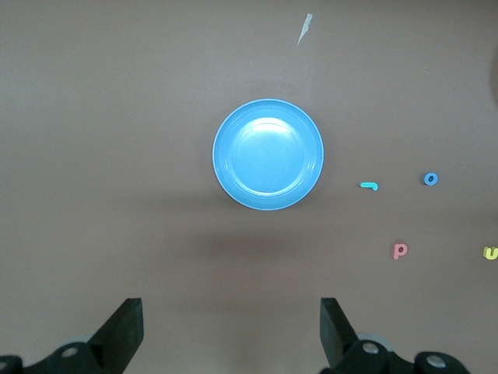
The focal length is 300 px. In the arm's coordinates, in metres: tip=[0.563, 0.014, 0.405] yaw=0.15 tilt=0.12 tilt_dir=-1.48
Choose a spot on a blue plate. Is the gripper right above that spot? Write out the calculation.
Blue plate: pixel (268, 146)
Going straight down, the gripper lands at: (247, 179)
Gap right in the image ~ 0.039 m
Gap up in the image ~ 0.060 m
Image right, in the arm's axes = (cos(yaw), sin(yaw)) = (cos(0.15), sin(0.15)) = (0.989, 0.149)
Image up, in the arm's axes = (-sin(yaw), cos(yaw)) = (-0.149, 0.989)
Move = gap right * image right + gap up * image up = 0.039 * (0.989, 0.149) + 0.060 * (-0.149, 0.989) = (0.030, 0.065) m
Target = tip + move = (0.563, 0.014) + (0.030, 0.065) = (0.593, 0.079) m
Length of the move = sqrt(0.030**2 + 0.065**2) = 0.072 m
Lined up (within 0.02 m)? 0.072 >= 0.02, so no
